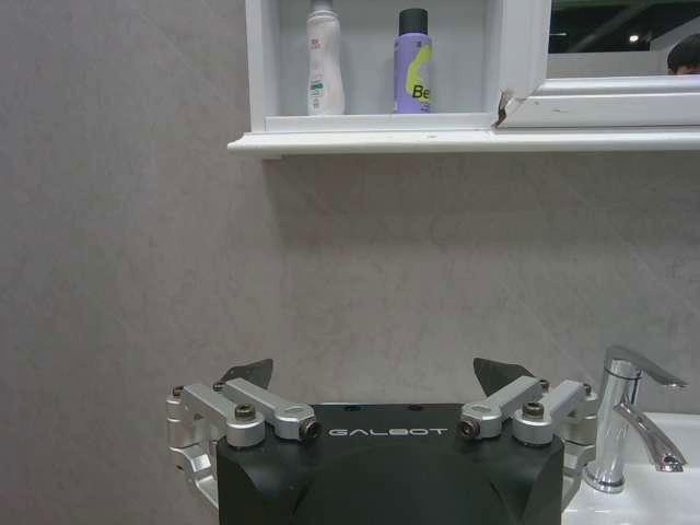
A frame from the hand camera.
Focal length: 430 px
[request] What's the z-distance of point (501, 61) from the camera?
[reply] Somewhere near 17.8 inches.
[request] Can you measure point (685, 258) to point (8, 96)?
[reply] Approximately 38.9 inches.
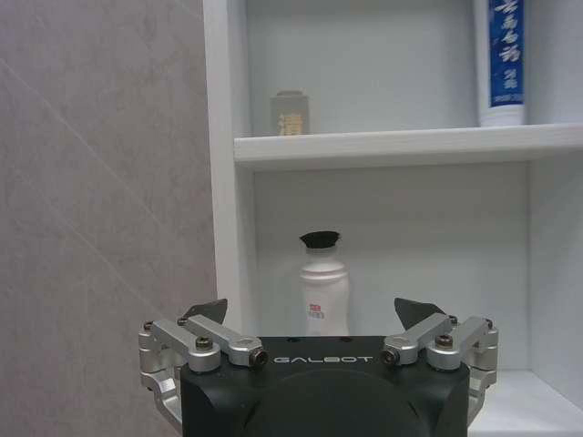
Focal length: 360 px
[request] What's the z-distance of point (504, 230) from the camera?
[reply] Somewhere near 13.7 inches.
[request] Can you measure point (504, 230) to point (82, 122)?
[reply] Approximately 17.4 inches.
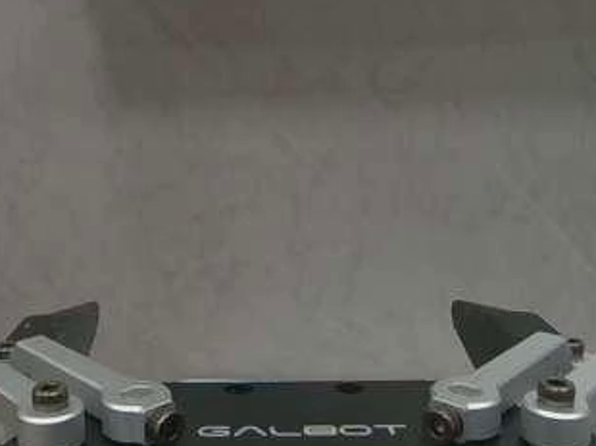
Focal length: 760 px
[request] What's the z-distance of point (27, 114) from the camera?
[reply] Somewhere near 24.3 inches.
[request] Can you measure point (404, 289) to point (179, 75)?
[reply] Approximately 10.2 inches.
